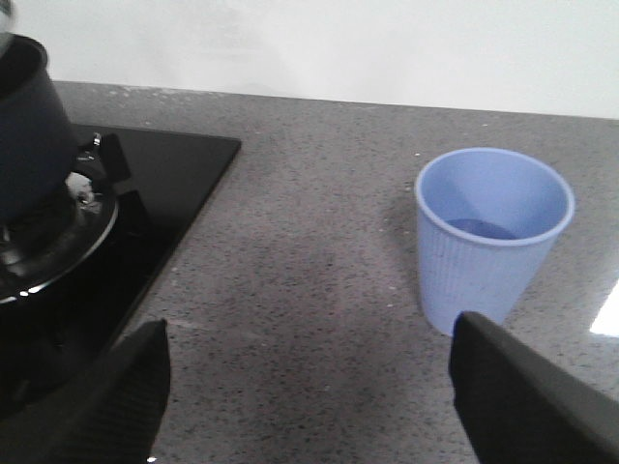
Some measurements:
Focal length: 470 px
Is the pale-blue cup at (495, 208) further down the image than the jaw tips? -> no
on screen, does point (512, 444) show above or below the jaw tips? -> below
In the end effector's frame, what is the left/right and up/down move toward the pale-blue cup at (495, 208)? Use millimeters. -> right by 111 millimeters, then down by 22 millimeters
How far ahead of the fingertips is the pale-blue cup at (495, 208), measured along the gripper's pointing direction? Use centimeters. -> 17.0 centimeters
